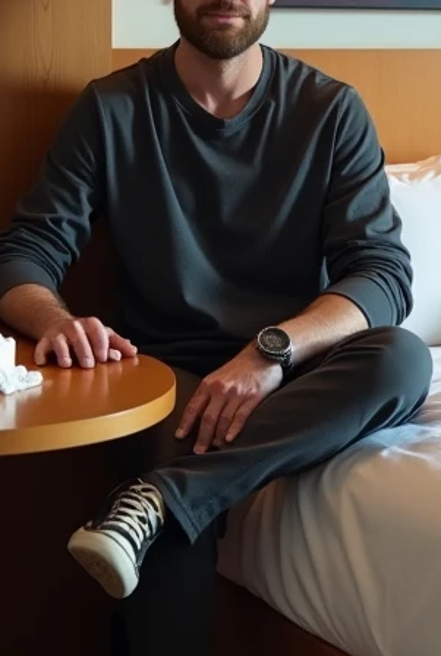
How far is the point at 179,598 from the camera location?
2.09 metres

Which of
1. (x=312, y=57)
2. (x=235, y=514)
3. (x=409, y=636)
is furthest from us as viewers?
(x=312, y=57)

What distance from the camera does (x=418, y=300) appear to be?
8.94 ft

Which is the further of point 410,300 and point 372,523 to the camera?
point 410,300

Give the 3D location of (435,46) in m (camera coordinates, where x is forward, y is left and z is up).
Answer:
(3.15, -0.45, 0.59)

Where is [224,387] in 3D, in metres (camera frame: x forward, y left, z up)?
(2.15, -0.01, -0.08)

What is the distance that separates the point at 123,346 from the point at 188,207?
387 mm

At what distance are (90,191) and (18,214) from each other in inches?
4.7

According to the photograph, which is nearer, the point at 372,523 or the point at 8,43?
the point at 372,523

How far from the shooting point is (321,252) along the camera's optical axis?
8.14 feet

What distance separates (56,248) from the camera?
2.39m

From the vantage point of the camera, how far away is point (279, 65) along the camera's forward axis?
255 centimetres

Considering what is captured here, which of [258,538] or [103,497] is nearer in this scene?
[258,538]

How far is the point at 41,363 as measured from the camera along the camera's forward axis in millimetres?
2082

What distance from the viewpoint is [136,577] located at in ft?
6.28

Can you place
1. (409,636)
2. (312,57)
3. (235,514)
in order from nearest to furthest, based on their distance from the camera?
(409,636), (235,514), (312,57)

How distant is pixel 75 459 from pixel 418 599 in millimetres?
883

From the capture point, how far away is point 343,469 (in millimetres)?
2083

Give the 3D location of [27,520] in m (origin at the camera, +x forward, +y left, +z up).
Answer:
(2.59, 0.32, -0.32)

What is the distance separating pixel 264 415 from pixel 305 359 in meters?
0.20

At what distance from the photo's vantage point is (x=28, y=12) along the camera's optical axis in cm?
251

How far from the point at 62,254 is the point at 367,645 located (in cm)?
80

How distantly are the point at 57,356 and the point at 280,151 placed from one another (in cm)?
60
